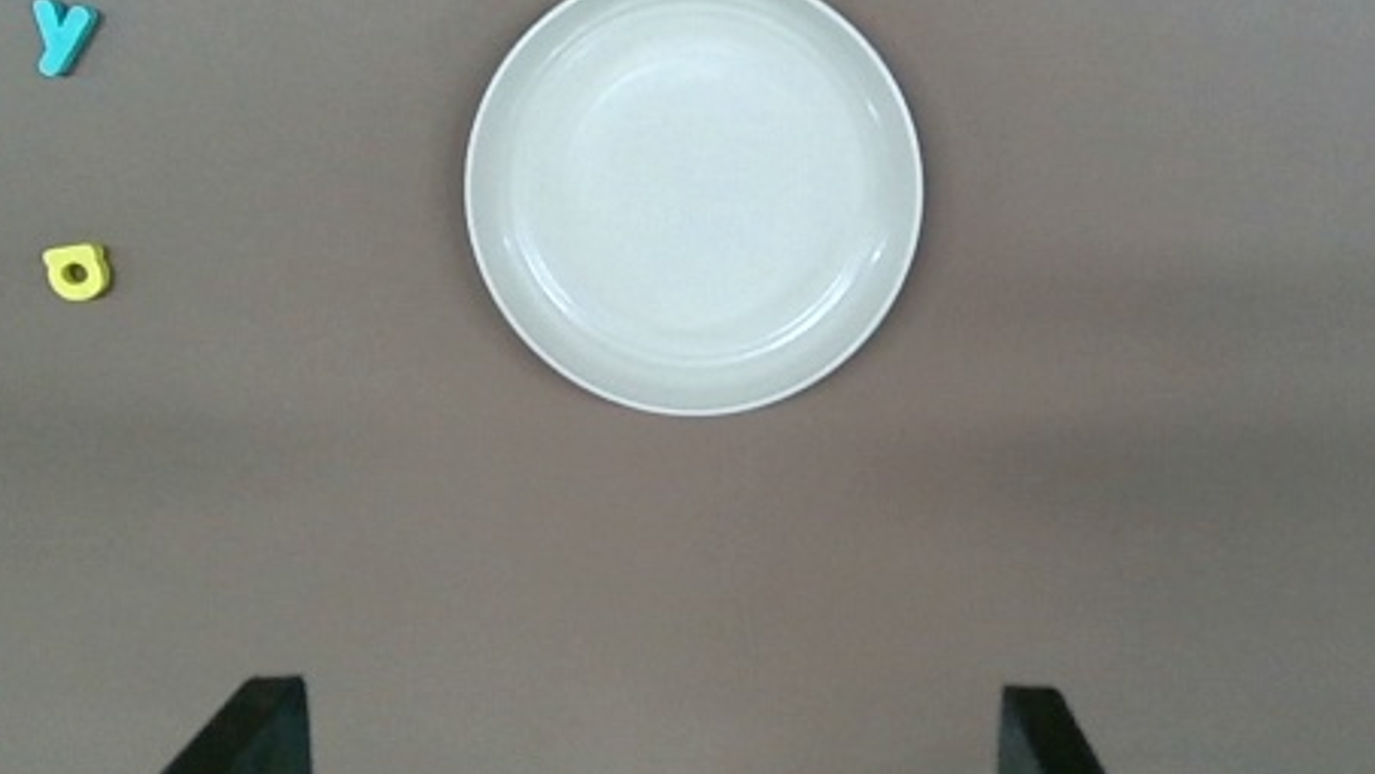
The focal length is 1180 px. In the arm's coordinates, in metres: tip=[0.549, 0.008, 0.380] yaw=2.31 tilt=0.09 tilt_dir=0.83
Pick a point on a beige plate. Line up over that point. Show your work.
Beige plate: at (690, 189)
Going straight down, the gripper lands at: (703, 245)
Gap right in the picture ~ -0.006 m
Gap up in the picture ~ 0.026 m
Picture right, in the arm's axes = (cos(yaw), sin(yaw)) = (cos(2.31), sin(2.31)) = (-0.674, 0.739)
Picture up, in the arm's axes = (-sin(yaw), cos(yaw)) = (-0.739, -0.674)
Move = gap right * picture right + gap up * picture up = -0.006 * (-0.674, 0.739) + 0.026 * (-0.739, -0.674) = (-0.015, -0.022) m
New position = tip + move = (0.549, 0.008) + (-0.015, -0.022) = (0.534, -0.014) m
Distance to move = sqrt((-0.015)**2 + (-0.022)**2) = 0.027 m
Lined up before the move (within 0.02 m)? 0.027 >= 0.02, so no
